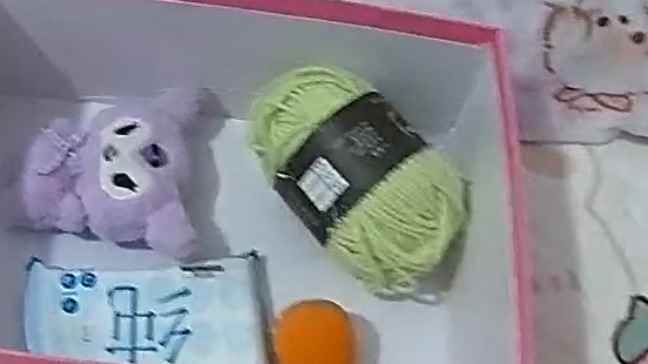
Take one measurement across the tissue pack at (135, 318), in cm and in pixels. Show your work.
Physical span ≈ 12.3 cm
Edges: (23, 320), (269, 316)
Apparent span = √((269 − 23)² + (320 − 316)²) = 246 px
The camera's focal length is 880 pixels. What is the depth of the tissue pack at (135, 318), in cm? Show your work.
Depth = focal length × physical span / apparent span = 880 × 12.3 / 246 = 44.0 cm
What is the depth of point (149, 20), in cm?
43.3
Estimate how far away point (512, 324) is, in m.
0.375
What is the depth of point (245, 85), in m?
0.481
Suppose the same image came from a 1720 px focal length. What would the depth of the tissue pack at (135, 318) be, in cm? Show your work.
Depth = focal length × physical span / apparent span = 1720 × 12.3 / 246 = 86.0 cm
